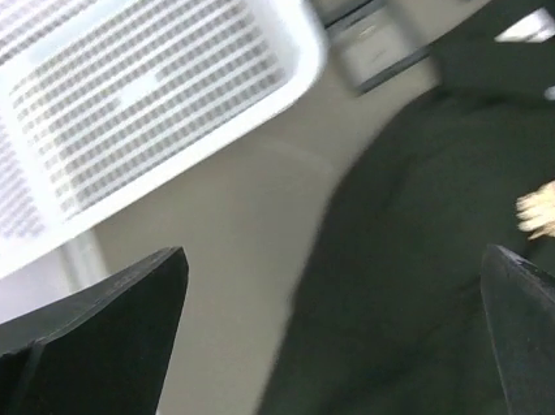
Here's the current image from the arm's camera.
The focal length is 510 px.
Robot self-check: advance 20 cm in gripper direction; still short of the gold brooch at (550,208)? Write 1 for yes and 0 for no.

0

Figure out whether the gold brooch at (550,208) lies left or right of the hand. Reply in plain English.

Right, that's it.

